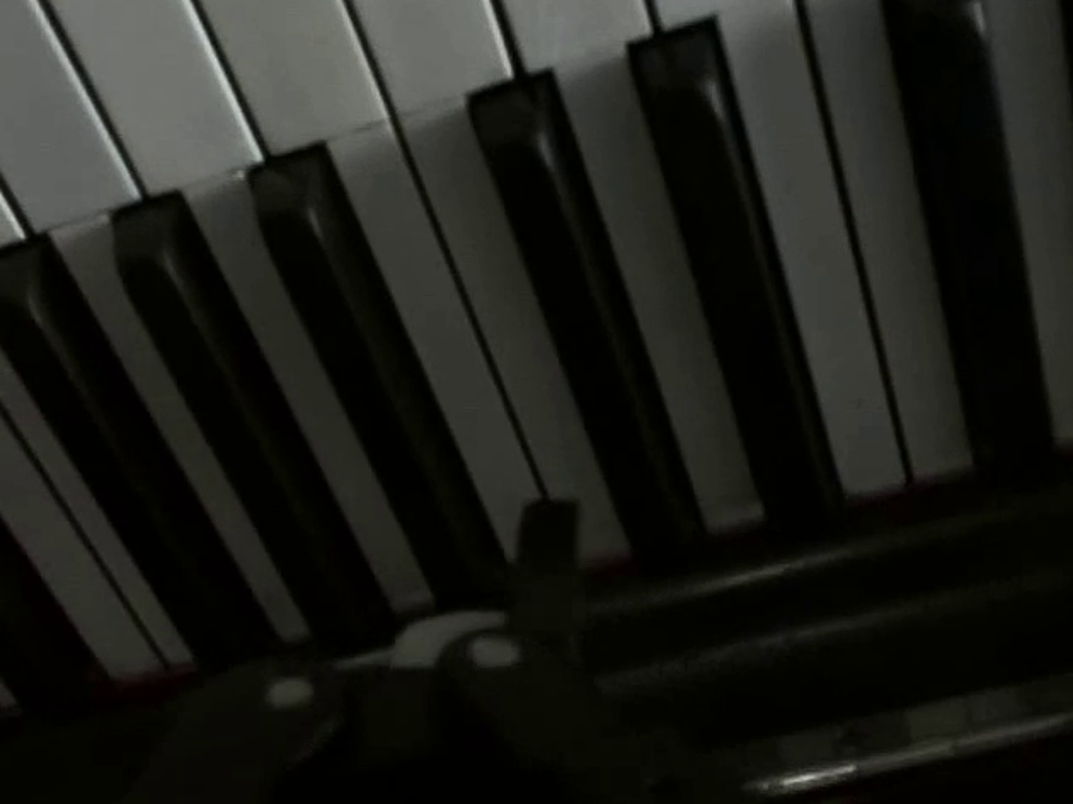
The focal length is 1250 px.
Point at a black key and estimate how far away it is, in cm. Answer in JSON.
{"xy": [522, 125], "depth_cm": 20.1}
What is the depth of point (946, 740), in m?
0.212
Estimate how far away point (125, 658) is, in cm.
26.8
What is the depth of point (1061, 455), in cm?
23.1
